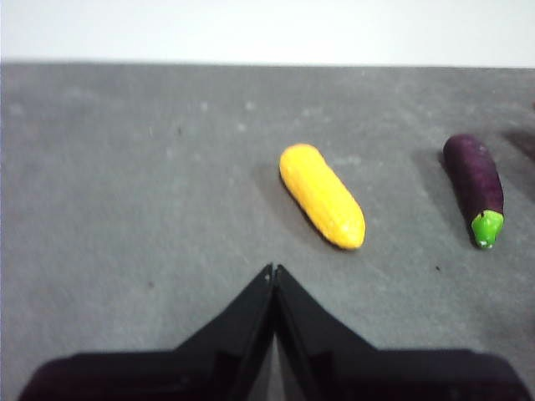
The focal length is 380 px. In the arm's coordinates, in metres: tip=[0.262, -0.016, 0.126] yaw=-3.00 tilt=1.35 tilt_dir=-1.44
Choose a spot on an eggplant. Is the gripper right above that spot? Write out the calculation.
Eggplant: pixel (476, 189)
Going straight down, the gripper lands: below the picture
Error right in the picture ≈ 0.190 m
Error up in the picture ≈ 0.201 m
Picture right, in the arm's axes = (cos(yaw), sin(yaw)) = (cos(-3.00), sin(-3.00)) = (-0.990, -0.141)
Picture up, in the arm's axes = (-sin(yaw), cos(yaw)) = (0.141, -0.990)
Move = error right × picture right + error up × picture up = 0.190 × (-0.990, -0.141) + 0.201 × (0.141, -0.990) = (-0.160, -0.226) m
Goal = tip + move = (0.262, -0.016) + (-0.160, -0.226) = (0.102, -0.242) m
Length of the move = √((-0.160)² + (-0.226)²) = 0.277 m
Lined up (within 0.02 m)? 0.277 ≥ 0.02, so no
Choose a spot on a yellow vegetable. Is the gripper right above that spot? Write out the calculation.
Yellow vegetable: pixel (322, 195)
Going straight down, the gripper lands: below the picture
Error right in the picture ≈ 0.046 m
Error up in the picture ≈ 0.171 m
Picture right, in the arm's axes = (cos(yaw), sin(yaw)) = (cos(-3.00), sin(-3.00)) = (-0.990, -0.141)
Picture up, in the arm's axes = (-sin(yaw), cos(yaw)) = (0.141, -0.990)
Move = error right × picture right + error up × picture up = 0.046 × (-0.990, -0.141) + 0.171 × (0.141, -0.990) = (-0.021, -0.176) m
Goal = tip + move = (0.262, -0.016) + (-0.021, -0.176) = (0.241, -0.192) m
Length of the move = √((-0.021)² + (-0.176)²) = 0.177 m
Lined up (within 0.02 m)? 0.177 ≥ 0.02, so no
